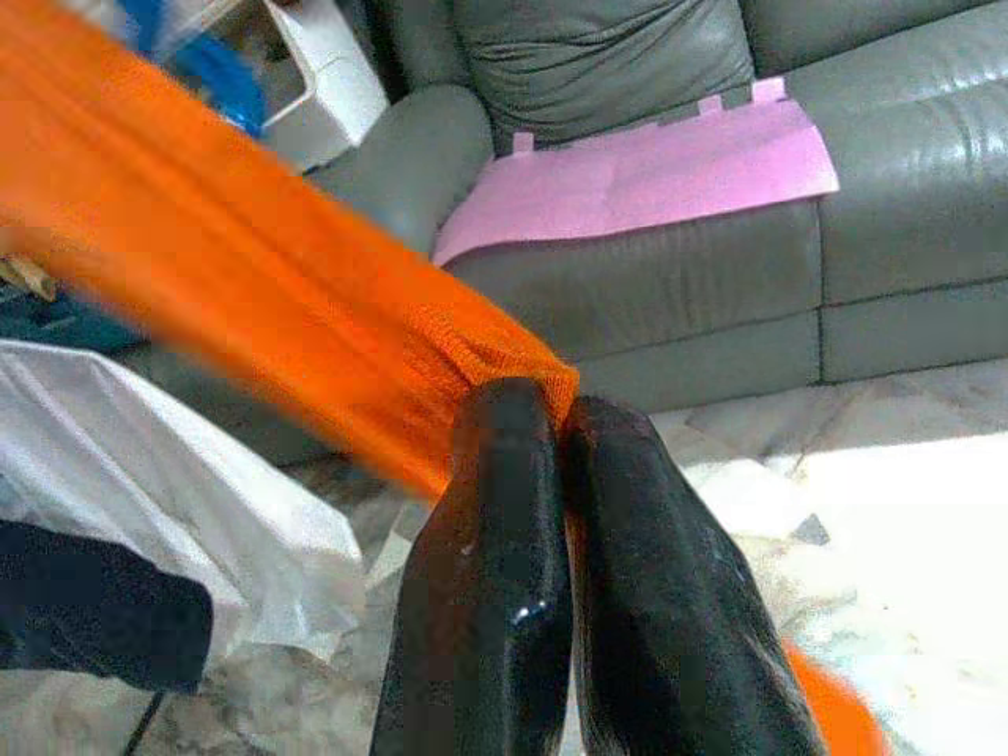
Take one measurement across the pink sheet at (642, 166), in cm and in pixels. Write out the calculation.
Physical size ≈ 50.2 cm
Edge pixels: (462, 203), (817, 132)
Size in the image = sqrt((817 - 462)^2 + (203 - 132)^2) = 362 px
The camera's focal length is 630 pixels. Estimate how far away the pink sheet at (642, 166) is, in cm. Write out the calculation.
Depth = focal length * physical size / size in the image = 630 * 50.2 / 362 = 87.4 cm
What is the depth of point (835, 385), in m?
1.027
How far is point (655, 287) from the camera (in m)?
0.858
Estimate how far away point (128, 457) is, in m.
0.607
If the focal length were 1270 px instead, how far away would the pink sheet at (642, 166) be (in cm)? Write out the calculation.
Depth = focal length * physical size / size in the image = 1270 * 50.2 / 362 = 176.1 cm
